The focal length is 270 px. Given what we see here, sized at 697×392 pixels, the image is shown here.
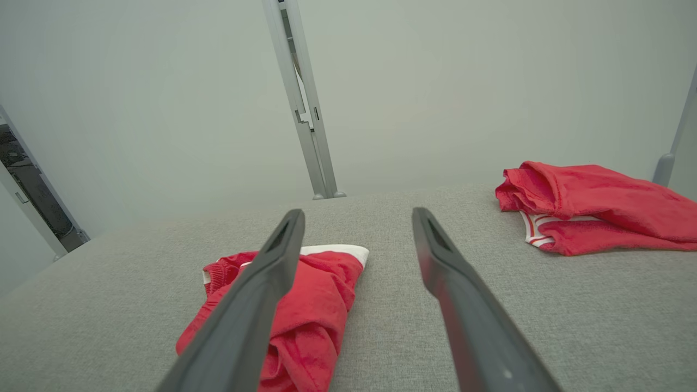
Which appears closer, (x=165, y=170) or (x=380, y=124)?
(x=380, y=124)

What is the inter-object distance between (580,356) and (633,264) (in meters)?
0.133

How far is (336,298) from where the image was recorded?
0.219 metres

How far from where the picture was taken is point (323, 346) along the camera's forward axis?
193mm

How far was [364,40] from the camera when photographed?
0.651 metres

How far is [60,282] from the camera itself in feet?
1.349

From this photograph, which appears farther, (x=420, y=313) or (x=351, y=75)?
(x=351, y=75)

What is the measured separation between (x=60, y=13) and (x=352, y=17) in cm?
80.7

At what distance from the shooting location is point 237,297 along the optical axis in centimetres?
7.0

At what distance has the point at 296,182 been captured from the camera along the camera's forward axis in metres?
0.842

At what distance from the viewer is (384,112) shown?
722 millimetres

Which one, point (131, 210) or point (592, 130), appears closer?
point (592, 130)

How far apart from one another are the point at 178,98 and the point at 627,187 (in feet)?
3.201

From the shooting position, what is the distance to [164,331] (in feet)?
0.909

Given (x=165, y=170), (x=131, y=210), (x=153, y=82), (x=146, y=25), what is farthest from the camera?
(x=131, y=210)

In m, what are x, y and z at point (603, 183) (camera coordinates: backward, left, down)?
(-0.326, -0.321, -0.015)

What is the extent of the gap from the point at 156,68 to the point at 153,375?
2.611 feet

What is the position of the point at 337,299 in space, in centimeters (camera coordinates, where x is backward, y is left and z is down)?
(-21.9, 0.8, 8.5)

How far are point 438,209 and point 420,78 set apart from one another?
42.5 centimetres

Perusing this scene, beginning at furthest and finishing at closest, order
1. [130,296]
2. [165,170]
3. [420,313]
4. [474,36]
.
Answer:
[165,170] > [474,36] > [130,296] > [420,313]

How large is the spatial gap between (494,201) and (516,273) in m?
0.156

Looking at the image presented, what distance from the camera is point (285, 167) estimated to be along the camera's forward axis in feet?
2.702

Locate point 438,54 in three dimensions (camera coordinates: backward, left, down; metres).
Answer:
(-0.648, -0.222, -0.341)
